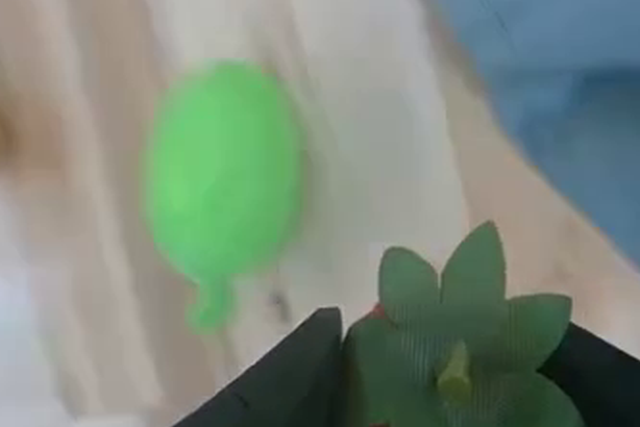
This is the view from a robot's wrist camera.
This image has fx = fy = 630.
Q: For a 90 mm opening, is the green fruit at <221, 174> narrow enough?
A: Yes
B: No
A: A
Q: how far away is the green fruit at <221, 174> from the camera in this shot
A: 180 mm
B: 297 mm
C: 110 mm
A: A
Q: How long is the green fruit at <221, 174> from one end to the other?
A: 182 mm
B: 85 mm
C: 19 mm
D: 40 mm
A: B
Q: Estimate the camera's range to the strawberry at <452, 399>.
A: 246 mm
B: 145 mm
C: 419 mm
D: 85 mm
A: D
